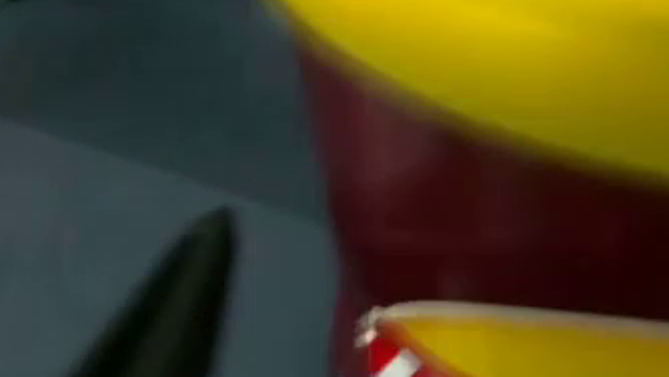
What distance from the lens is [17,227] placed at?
11.47 inches

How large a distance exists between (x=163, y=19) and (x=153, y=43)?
0.03 metres

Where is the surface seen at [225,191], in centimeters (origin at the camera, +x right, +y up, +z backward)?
(-4.9, -0.2, -30.6)

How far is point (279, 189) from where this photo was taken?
0.31m

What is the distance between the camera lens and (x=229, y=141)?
1.082 ft

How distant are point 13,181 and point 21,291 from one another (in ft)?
0.21

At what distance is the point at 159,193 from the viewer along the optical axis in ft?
1.00

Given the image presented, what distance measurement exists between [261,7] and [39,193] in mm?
178

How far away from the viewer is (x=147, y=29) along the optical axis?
0.40 meters

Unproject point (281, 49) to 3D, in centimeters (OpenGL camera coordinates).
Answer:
(-2.9, 7.7, -38.3)

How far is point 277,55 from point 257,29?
28 mm

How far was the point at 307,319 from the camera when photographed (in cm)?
25.6

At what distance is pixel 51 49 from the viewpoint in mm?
384

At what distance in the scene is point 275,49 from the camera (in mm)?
383

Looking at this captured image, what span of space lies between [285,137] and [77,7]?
0.558ft

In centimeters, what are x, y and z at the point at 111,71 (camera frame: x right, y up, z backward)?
(-11.7, 6.1, -36.9)

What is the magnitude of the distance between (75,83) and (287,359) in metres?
0.20

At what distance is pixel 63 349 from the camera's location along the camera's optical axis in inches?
9.77
